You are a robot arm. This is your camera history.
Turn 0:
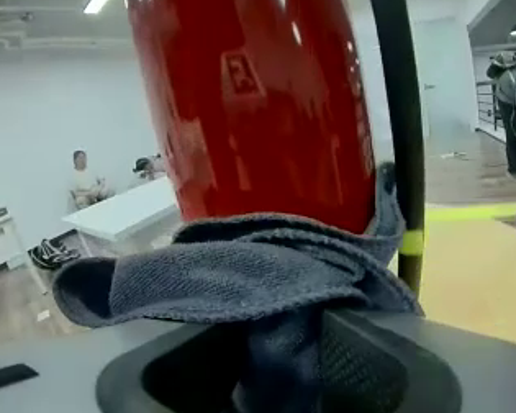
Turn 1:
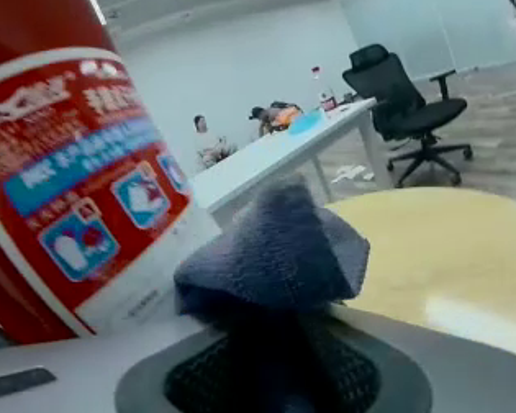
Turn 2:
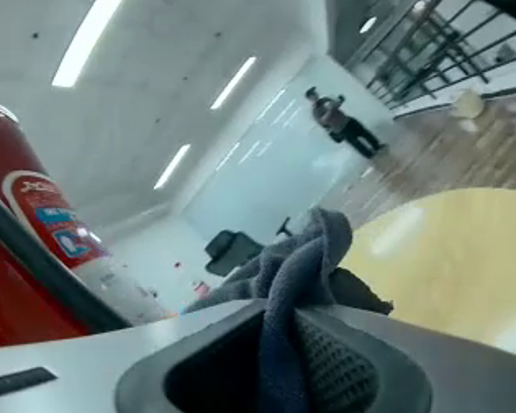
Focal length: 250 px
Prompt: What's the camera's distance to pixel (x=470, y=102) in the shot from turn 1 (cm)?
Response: Around 215cm.

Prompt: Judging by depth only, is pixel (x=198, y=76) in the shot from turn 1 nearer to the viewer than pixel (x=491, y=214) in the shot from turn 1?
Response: no

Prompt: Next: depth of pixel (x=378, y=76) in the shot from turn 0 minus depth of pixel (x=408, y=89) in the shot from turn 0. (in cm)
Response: By about 428cm.

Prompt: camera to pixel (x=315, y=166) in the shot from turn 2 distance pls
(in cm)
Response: Somewhere near 538cm.

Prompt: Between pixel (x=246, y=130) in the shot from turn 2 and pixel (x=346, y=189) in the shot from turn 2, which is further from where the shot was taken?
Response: I'd go with pixel (x=246, y=130) in the shot from turn 2.

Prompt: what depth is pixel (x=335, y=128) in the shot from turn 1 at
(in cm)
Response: About 90cm.

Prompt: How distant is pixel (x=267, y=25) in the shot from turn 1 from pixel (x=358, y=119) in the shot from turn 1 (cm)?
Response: That's roughly 474cm.

